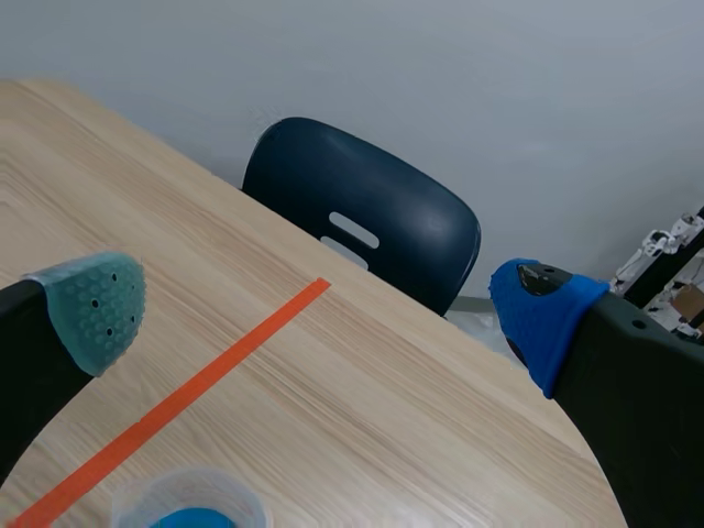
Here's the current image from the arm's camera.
1. Find the depth of the surface at (x=194, y=117). I need it in centimetres. Roughly is fine. Tell me briefly.
Looks like 106 cm.
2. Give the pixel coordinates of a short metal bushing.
I can't see the short metal bushing here.
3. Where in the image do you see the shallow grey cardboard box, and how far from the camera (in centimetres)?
This image doesn't seem to have a shallow grey cardboard box in it.
4. How far is the surface at (x=466, y=144) from me, looking through this camera (centimetres)? Roughly is fine. Tell me briefly.
Around 127 cm.
